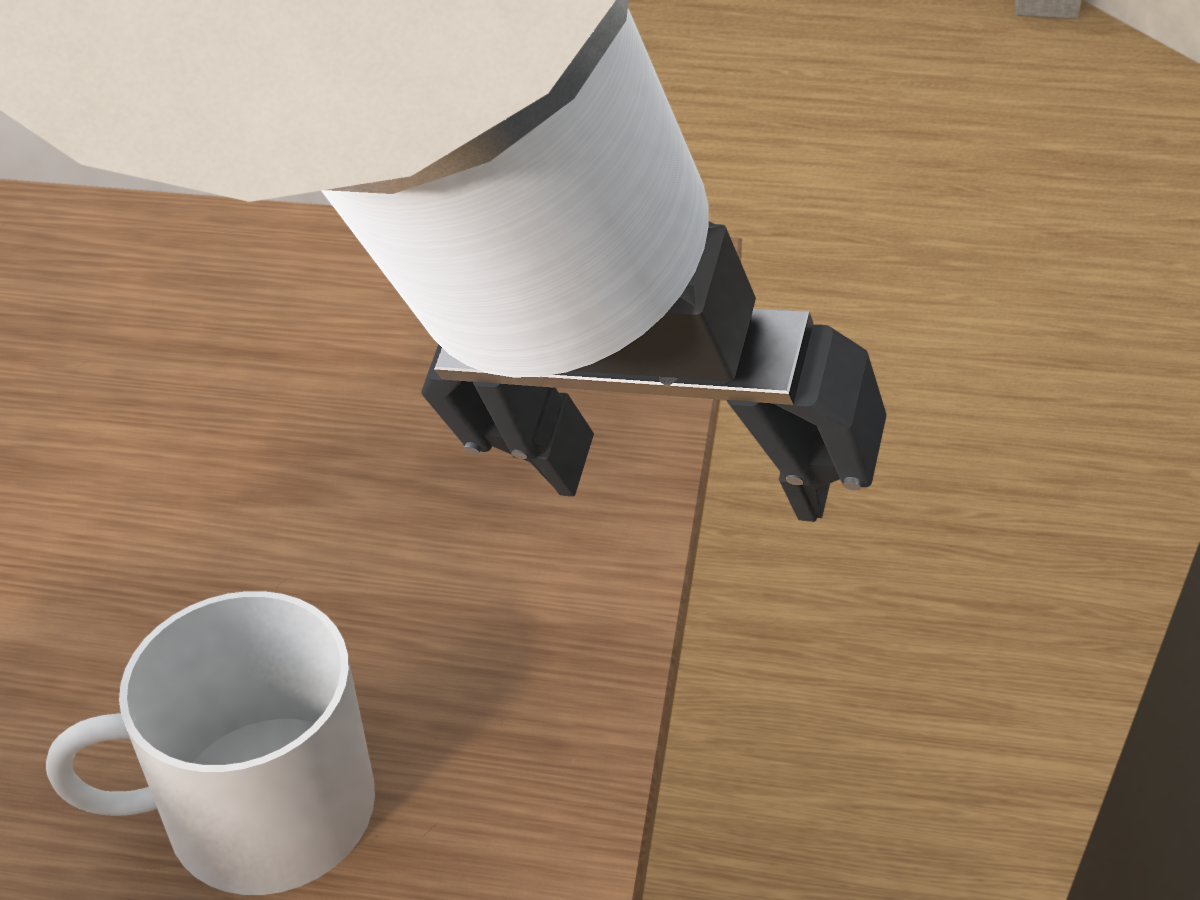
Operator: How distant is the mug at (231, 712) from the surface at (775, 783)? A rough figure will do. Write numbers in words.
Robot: one hundred eleven centimetres
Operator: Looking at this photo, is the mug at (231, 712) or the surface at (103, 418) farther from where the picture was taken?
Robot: the surface at (103, 418)
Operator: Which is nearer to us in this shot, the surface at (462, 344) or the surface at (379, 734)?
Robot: the surface at (462, 344)
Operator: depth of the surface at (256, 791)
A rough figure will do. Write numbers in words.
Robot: fifty-eight centimetres
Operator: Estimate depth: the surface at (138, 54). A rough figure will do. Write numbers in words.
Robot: twenty centimetres
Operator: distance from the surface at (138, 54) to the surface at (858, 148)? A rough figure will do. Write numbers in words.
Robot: two hundred fifty-one centimetres
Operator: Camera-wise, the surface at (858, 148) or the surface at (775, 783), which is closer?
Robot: the surface at (775, 783)
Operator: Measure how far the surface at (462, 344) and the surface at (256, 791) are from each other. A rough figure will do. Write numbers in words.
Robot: thirty-one centimetres
